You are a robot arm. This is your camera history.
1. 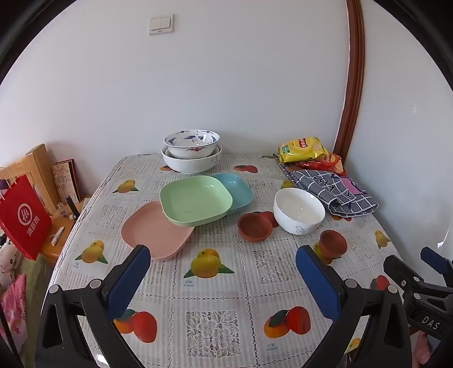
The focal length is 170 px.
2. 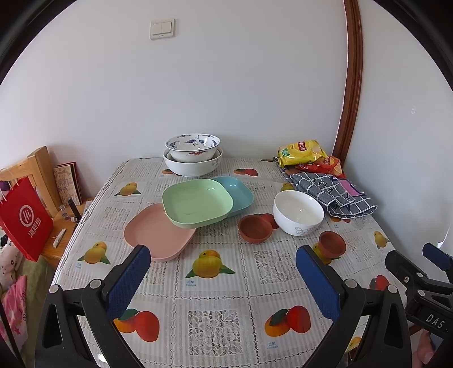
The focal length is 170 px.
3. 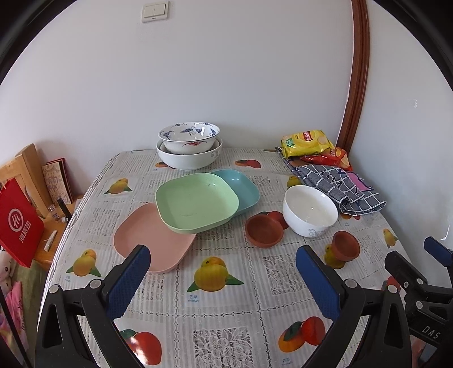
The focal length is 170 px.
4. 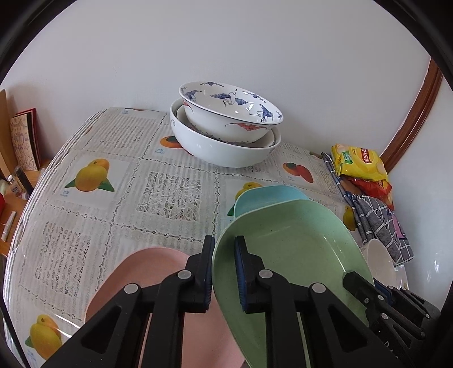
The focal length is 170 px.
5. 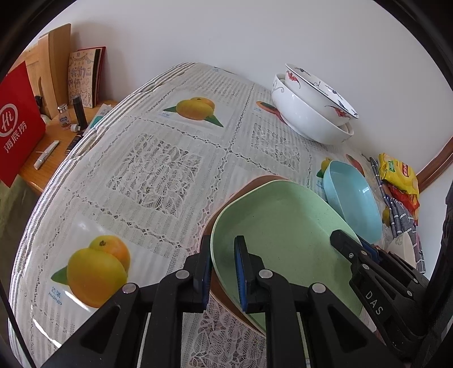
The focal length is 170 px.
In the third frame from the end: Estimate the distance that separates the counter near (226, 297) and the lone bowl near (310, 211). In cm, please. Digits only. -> 26.0
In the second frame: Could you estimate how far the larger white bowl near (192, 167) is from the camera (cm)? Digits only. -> 49.3
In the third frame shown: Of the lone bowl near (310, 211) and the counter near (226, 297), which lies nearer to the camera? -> counter
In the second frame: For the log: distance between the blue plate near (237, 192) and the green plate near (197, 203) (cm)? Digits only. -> 12.8
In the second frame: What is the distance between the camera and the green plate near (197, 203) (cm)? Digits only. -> 39.9
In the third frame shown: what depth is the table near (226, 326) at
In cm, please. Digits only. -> 19.7
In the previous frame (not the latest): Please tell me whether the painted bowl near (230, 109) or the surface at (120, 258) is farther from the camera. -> painted bowl near (230, 109)
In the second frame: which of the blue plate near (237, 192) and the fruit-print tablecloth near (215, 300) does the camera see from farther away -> blue plate
